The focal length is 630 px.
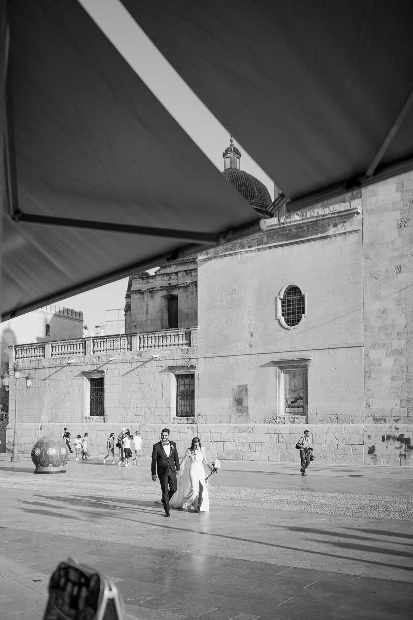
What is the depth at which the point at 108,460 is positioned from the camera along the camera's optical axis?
95.5 feet

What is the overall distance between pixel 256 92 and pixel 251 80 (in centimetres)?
11

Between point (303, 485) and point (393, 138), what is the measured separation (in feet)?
48.1

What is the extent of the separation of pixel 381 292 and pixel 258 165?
20996 millimetres

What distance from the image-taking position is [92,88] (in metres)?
4.31

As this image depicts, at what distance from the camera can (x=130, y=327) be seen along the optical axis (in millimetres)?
41938

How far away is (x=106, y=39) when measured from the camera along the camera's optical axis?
13.0 feet

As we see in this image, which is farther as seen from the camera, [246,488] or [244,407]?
[244,407]

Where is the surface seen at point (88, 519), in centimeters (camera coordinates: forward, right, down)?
(1169, -220, 391)

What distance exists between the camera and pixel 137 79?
426 cm

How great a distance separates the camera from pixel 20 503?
14031 millimetres

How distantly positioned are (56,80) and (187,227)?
1965 millimetres

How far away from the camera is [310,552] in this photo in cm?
855

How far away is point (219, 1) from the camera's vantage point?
11.4 feet

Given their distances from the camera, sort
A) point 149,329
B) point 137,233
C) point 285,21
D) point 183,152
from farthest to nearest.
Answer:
point 149,329
point 137,233
point 183,152
point 285,21

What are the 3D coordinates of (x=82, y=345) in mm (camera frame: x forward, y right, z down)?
(35125, -6934, 1966)

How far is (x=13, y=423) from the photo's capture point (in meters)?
38.5

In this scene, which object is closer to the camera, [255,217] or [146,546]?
[255,217]

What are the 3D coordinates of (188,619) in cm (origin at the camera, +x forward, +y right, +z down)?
(571, -17, 282)

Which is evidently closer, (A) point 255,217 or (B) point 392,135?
(B) point 392,135

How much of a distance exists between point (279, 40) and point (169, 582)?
5.71 meters

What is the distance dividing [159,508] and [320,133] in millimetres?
10607

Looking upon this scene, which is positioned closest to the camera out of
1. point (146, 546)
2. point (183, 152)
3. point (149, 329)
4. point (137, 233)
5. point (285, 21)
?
point (285, 21)
